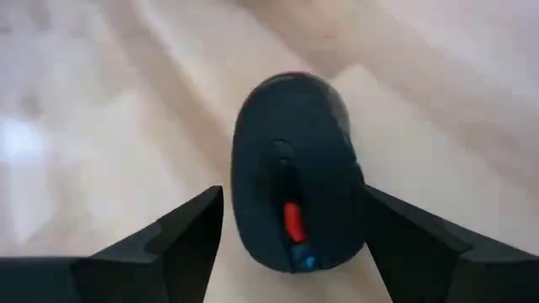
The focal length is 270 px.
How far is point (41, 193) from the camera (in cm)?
21.2
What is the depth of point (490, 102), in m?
0.131
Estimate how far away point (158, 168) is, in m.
0.182
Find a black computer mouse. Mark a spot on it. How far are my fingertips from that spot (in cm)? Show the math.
Where the fingertips would meet: at (292, 198), depth ~ 10.9 cm
Black computer mouse: at (298, 182), depth ~ 10.3 cm
Forward = object depth - fingertip depth = 10.3 - 10.9 = -0.6 cm
Right of the fingertips ~ 0.2 cm
Down from the fingertips ~ -0.7 cm
Distance = sqrt(forward**2 + right**2 + down**2) = sqrt((-0.6)**2 + 0.2**2 + (-0.7)**2) = 0.9 cm
